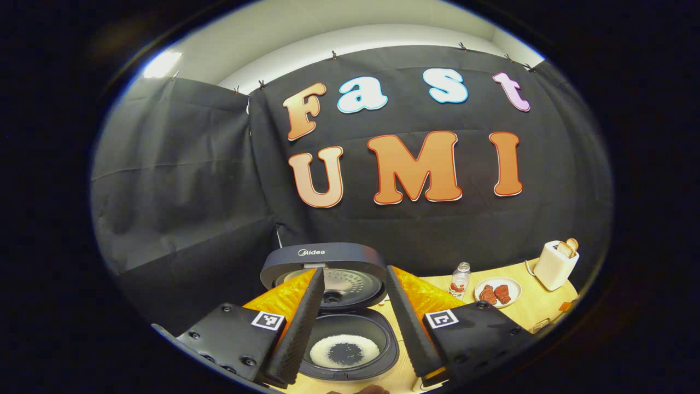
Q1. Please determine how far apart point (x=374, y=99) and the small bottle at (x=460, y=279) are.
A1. 86.8 cm

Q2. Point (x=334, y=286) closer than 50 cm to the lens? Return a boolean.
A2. True

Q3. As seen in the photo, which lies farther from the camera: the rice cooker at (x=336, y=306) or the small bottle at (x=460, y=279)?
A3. The small bottle

